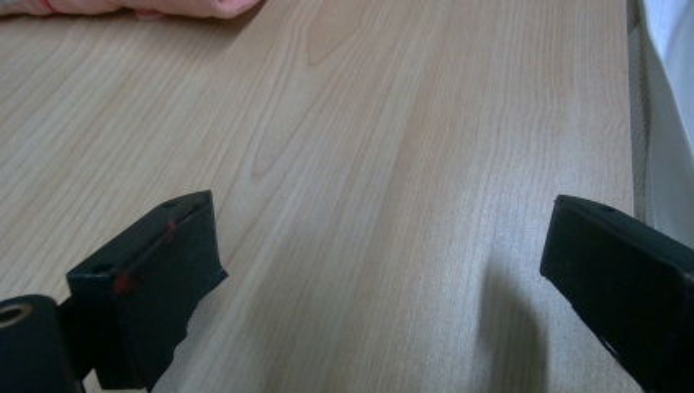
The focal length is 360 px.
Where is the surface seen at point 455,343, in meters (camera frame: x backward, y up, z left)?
(-0.100, -0.041, -0.031)

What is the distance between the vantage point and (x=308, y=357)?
0.10 metres

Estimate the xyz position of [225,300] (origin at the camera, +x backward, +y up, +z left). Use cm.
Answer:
(-11.0, -3.2, 3.8)

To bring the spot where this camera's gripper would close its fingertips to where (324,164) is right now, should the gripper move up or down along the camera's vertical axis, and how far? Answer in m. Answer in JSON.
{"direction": "up", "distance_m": 0.019}

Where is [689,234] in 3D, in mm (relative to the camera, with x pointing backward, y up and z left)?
(-111, -12, -108)

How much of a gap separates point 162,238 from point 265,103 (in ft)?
0.30

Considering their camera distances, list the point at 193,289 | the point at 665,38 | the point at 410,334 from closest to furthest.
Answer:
1. the point at 193,289
2. the point at 410,334
3. the point at 665,38

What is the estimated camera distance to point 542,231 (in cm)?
11.4

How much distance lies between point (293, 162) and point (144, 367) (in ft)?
0.27

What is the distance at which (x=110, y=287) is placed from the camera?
0.186ft

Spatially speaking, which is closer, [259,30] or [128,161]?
[128,161]

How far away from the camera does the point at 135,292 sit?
0.200 ft

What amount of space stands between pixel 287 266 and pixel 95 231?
0.232ft

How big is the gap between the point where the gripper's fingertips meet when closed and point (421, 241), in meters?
0.02

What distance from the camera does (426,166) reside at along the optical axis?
0.13m

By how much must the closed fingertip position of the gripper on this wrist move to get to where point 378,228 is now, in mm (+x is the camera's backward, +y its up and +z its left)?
(-4, -3, -1)

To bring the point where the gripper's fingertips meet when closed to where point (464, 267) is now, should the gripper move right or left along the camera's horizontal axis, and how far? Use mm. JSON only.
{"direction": "right", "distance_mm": 27}

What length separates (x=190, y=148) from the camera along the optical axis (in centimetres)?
13.9

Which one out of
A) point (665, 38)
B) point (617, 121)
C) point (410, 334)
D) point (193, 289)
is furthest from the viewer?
point (665, 38)

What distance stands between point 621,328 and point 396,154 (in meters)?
0.08

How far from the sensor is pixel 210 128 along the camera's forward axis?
0.469 feet

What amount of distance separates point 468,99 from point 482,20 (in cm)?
4.9

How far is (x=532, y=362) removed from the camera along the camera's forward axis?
9.6cm

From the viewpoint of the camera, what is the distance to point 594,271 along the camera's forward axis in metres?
0.07

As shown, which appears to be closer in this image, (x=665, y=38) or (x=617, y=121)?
(x=617, y=121)

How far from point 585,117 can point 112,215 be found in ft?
0.59
